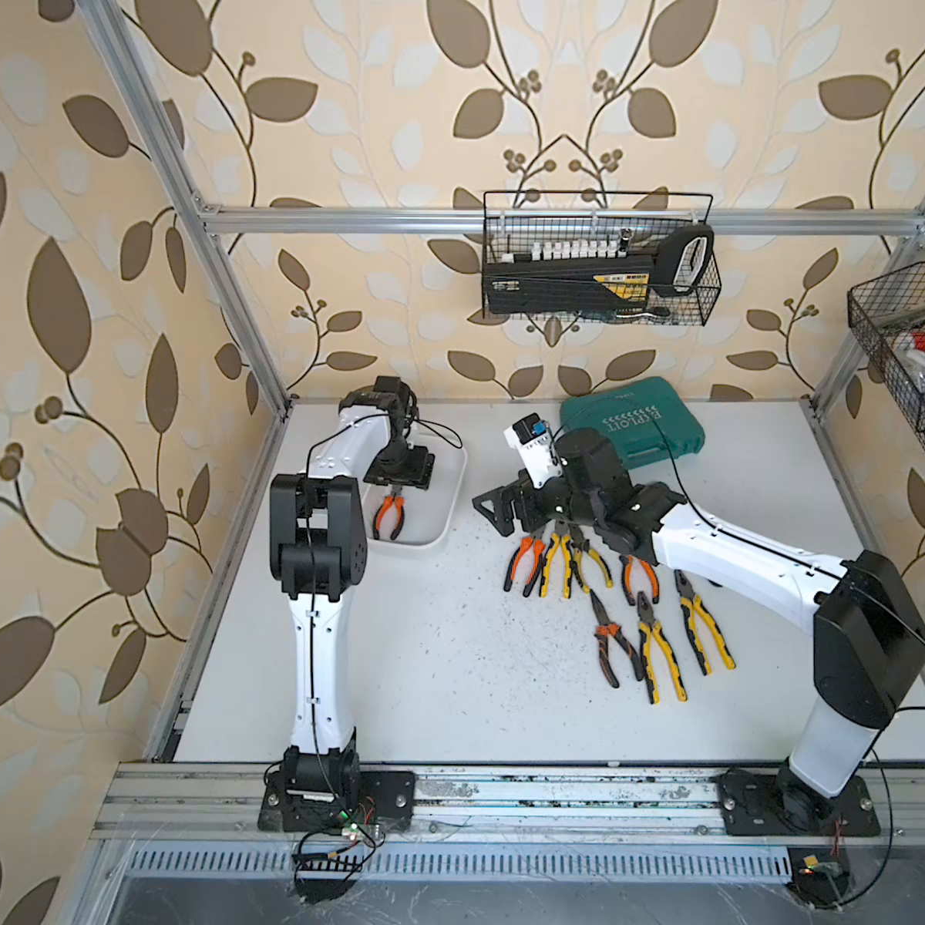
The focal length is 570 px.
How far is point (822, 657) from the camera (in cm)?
47.5
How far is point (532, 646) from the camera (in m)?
0.897
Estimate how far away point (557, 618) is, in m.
0.923
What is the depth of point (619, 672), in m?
0.872
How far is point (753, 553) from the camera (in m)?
0.537
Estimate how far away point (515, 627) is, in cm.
91.7
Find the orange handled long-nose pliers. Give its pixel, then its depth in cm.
(605, 630), 90.3 cm
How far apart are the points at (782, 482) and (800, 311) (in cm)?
33.0
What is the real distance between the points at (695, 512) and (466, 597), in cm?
47.7
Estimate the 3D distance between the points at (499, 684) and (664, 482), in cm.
48.5
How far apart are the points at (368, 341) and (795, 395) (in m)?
0.931
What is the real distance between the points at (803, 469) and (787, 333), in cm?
27.3
